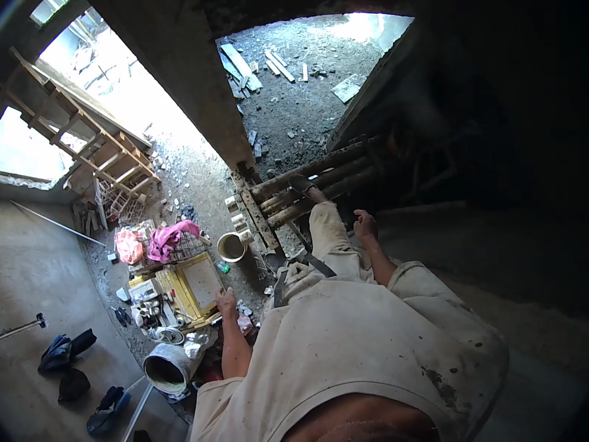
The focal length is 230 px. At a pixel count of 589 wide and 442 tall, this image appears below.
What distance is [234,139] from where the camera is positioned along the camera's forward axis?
99.9cm

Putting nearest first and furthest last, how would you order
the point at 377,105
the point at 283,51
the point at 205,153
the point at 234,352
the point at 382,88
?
the point at 234,352 → the point at 382,88 → the point at 377,105 → the point at 205,153 → the point at 283,51

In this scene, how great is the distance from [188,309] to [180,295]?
0.595 ft

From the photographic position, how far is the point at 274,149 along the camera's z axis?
9.435 ft

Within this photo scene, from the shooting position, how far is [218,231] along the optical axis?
2794mm

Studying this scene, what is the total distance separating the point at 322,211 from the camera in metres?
0.882

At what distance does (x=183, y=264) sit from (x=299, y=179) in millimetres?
1684

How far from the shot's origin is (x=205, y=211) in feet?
9.120

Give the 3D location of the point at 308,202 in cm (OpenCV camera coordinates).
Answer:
(8.5, -11.0, 136.1)

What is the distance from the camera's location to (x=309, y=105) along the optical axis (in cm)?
300.9

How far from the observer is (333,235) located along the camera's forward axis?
2.395ft

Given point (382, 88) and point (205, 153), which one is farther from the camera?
point (205, 153)

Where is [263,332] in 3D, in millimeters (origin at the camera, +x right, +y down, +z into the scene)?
(-53, 198, 366)

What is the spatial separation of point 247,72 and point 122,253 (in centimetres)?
309.0

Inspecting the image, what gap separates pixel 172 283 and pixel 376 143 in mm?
2307

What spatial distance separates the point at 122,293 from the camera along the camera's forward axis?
254.2cm

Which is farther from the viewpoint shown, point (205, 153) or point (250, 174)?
point (205, 153)

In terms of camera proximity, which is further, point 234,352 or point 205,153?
point 205,153

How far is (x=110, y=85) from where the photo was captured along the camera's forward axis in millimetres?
3091

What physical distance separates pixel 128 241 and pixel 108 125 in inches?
51.35

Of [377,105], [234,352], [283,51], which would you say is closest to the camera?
[234,352]

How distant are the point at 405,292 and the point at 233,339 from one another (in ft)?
1.317

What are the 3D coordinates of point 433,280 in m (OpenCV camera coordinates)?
(0.209, 0.088, 0.286)
